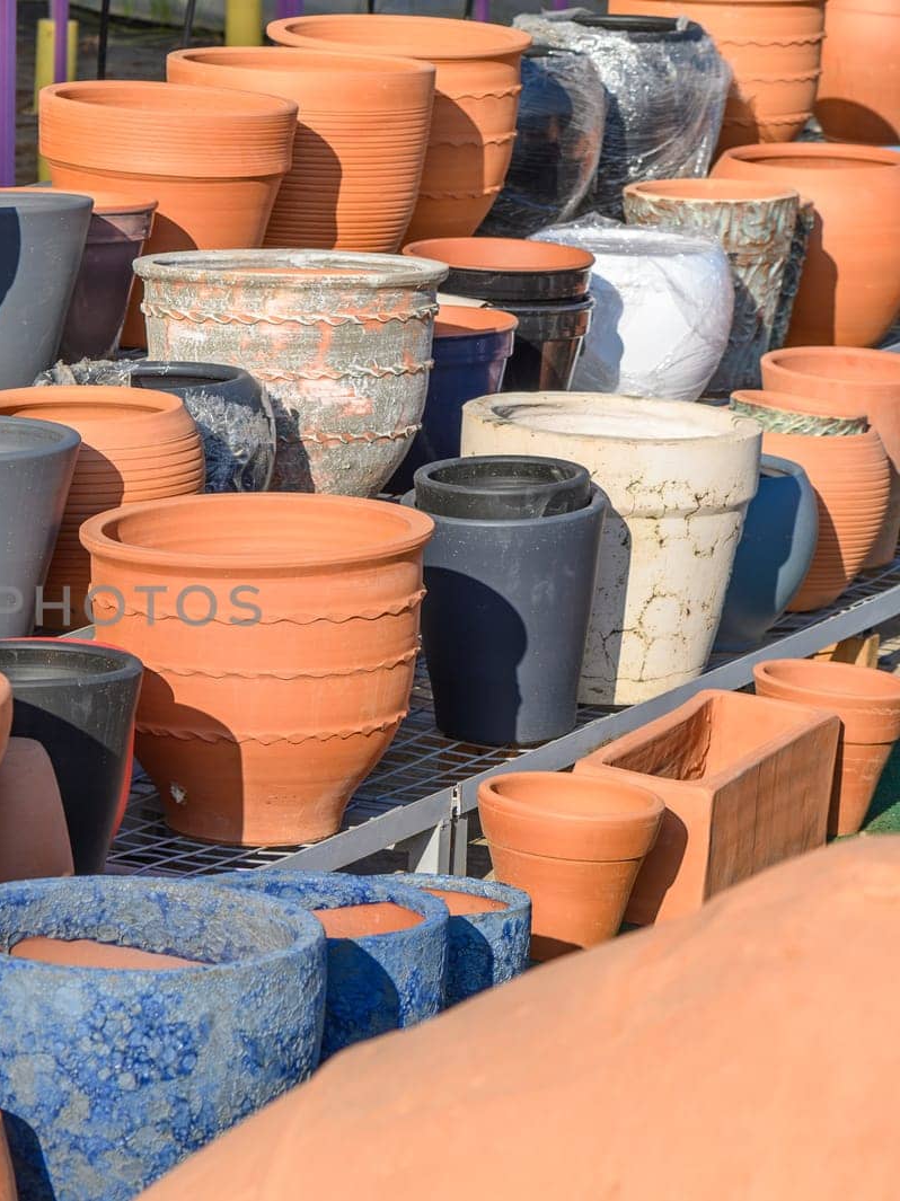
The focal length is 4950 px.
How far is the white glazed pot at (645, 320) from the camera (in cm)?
766.8
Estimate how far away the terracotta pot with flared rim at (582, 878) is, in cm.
536.3
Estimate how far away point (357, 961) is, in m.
4.08
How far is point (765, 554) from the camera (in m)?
6.83
